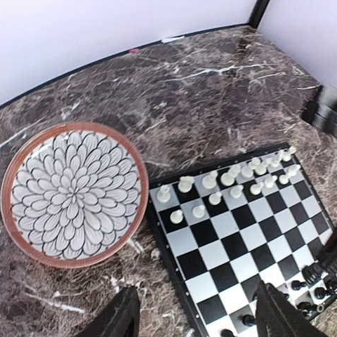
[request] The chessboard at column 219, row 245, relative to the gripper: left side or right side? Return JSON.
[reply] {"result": "right"}
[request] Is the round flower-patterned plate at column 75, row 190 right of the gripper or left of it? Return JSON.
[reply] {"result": "left"}
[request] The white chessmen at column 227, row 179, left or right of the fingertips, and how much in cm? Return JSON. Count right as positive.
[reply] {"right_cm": 4.8}
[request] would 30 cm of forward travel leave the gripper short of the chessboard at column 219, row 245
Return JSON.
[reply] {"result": false}
